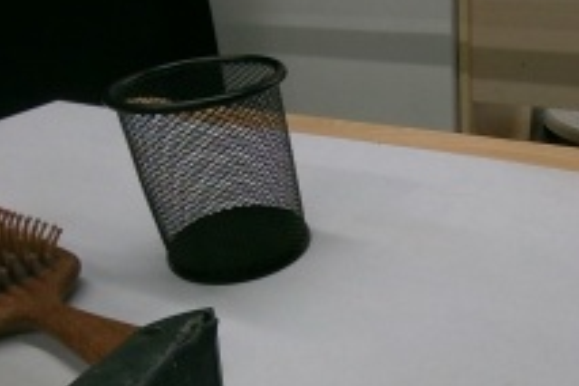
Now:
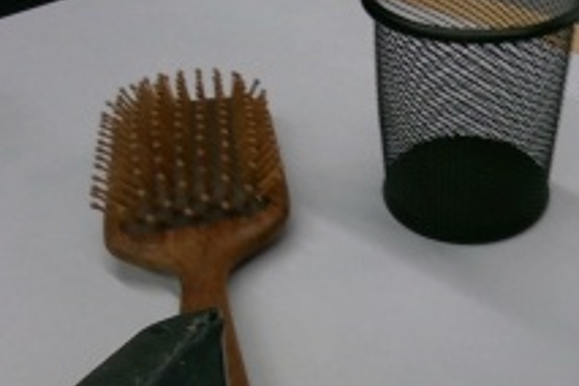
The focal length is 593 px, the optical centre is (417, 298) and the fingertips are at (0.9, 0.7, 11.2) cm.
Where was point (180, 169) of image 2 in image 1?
out of view
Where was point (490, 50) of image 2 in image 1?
[214, 115]
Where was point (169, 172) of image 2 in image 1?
out of view
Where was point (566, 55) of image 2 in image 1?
[285, 116]
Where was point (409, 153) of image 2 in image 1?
[184, 229]
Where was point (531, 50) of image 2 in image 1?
[247, 110]
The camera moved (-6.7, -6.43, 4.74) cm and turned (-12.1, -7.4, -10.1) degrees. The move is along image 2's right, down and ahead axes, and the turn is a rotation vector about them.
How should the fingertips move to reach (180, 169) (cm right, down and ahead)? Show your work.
Same point in image 1: out of view, so can't triangulate
Estimated depth ≈ 26.9 cm
Right of the camera = (x - centre x) × depth / focal length = (180 - 417) × 26.9 / 593 = -10.8 cm
Down from the camera = (y - centre y) × depth / focal length = (169 - 298) × 26.9 / 593 = -5.9 cm
Offset = (right, down, depth) - fingertips = (-10.8, -5.9, 26.9) - (0.9, 0.7, 11.2) = (-11.7, -6.6, 15.7) cm
Between the fingers? no
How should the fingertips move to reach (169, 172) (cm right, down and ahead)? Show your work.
Same point in image 1: out of view, so can't triangulate
Estimated depth ≈ 27.0 cm
Right of the camera = (x - centre x) × depth / focal length = (169 - 417) × 27.0 / 593 = -11.3 cm
Down from the camera = (y - centre y) × depth / focal length = (172 - 298) × 27.0 / 593 = -5.7 cm
Offset = (right, down, depth) - fingertips = (-11.3, -5.7, 27.0) - (0.9, 0.7, 11.2) = (-12.2, -6.4, 15.8) cm
Between the fingers? no
